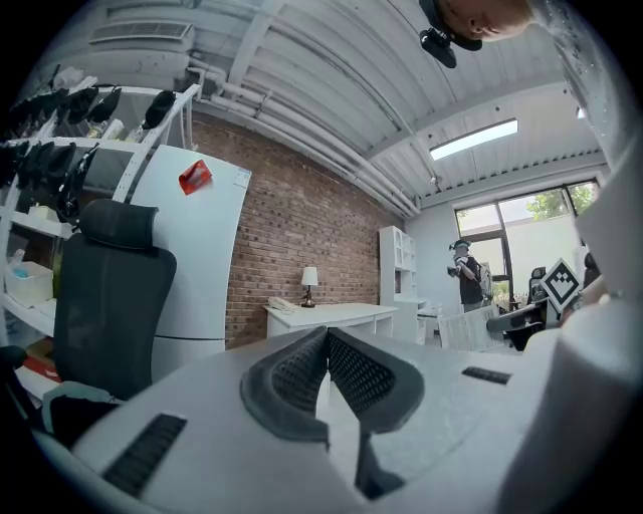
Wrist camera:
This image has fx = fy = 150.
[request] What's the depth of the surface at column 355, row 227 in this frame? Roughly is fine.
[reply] Roughly 2.1 m
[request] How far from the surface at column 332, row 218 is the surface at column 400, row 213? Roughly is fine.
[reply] Roughly 2.0 m
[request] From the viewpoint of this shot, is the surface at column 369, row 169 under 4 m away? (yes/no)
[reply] Yes
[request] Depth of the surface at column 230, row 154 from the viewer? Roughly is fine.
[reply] Roughly 1.1 m
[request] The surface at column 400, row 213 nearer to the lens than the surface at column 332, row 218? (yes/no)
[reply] No
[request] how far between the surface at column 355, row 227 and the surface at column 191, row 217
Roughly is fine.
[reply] Roughly 1.9 m
